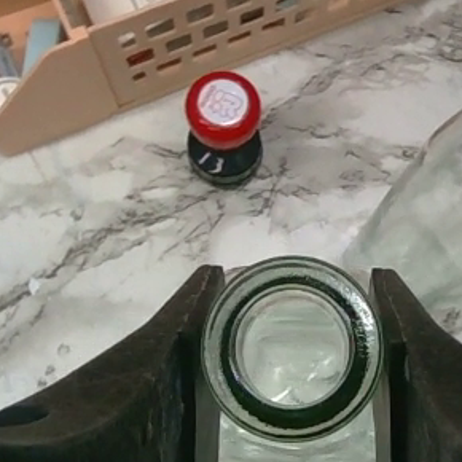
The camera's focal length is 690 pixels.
Would you mind estimating how wide the red cap is? Roughly is fine. Around 3 centimetres, I'd say.
Guess how far the red cap is from the lens. Roughly is fine. Looks like 32 centimetres.
